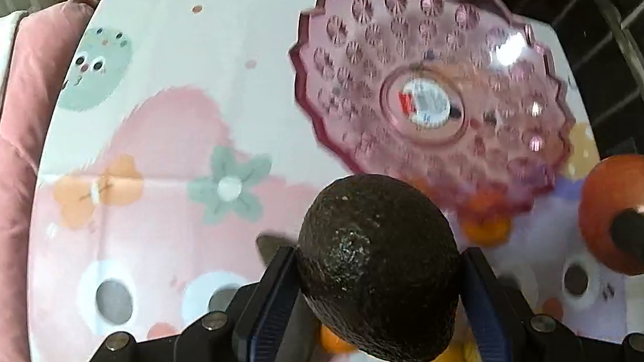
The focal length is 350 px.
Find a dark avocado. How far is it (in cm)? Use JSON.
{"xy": [377, 259], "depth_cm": 9.6}
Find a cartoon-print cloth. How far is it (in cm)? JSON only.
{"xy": [183, 149], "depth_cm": 28.3}
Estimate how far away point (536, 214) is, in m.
0.342
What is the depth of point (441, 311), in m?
0.101
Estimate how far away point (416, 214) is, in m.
0.106
